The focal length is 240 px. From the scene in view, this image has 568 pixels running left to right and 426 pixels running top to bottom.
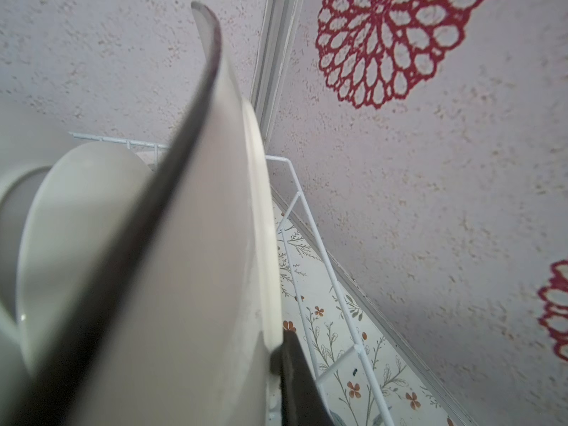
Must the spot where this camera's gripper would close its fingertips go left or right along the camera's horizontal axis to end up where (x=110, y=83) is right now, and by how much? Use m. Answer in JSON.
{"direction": "left", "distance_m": 0.249}

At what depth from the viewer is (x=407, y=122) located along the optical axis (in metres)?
0.296

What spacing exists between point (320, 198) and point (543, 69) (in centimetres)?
28.1

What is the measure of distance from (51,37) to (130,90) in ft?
0.320

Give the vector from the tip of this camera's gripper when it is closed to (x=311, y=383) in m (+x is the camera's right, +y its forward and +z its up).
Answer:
(0.015, -0.030, 0.006)

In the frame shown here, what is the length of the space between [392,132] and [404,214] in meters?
0.100

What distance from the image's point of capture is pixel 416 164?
0.977 feet

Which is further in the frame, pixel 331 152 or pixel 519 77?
pixel 331 152

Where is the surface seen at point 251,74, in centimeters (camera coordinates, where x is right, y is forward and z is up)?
(-6.4, 44.7, 24.8)

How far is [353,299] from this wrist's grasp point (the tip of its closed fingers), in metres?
0.249

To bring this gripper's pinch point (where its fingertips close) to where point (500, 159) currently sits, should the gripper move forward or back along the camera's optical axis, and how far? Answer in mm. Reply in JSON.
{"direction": "forward", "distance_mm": 144}

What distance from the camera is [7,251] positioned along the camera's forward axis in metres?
0.102

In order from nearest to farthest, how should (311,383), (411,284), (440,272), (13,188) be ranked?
(311,383) → (13,188) → (440,272) → (411,284)

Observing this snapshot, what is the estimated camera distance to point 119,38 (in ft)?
1.003

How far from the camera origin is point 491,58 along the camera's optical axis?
0.229m

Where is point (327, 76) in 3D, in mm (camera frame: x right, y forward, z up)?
(66, 368, 197)

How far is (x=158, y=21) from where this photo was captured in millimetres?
319

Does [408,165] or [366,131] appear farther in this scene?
[366,131]

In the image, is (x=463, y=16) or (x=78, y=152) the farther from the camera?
(x=463, y=16)

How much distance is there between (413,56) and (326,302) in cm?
28.6

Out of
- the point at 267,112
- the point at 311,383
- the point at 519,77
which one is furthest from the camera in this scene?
the point at 267,112

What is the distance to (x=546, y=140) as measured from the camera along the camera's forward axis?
0.215m

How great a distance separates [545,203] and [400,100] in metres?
0.164

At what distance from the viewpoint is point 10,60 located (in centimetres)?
26.0

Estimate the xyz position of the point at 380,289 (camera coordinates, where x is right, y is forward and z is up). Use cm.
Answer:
(14.3, 37.1, -10.7)

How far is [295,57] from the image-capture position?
409 millimetres

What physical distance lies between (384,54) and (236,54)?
0.815 ft
